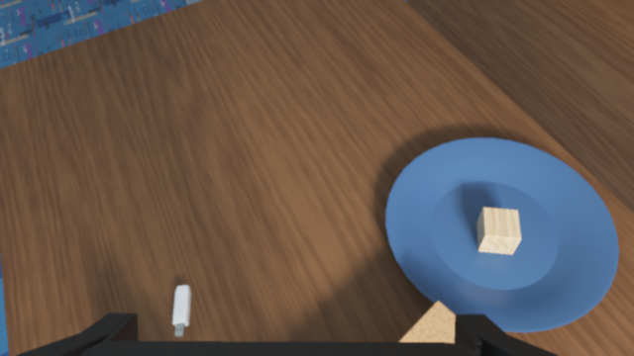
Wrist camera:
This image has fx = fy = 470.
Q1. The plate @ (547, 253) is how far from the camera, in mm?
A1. Roughly 494mm from the viewpoint.

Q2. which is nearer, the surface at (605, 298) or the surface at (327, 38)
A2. The closer one is the surface at (605, 298).

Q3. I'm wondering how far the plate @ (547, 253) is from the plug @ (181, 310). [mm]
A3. Around 382mm, point to point.

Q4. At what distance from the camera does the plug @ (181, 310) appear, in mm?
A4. 479mm or so.

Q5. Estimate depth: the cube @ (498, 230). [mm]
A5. Depth: 475mm.

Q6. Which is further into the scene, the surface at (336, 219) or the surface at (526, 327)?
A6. The more distant is the surface at (336, 219).

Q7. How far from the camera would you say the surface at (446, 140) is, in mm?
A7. Close to 596mm.

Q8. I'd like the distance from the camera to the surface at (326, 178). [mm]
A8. Roughly 576mm.

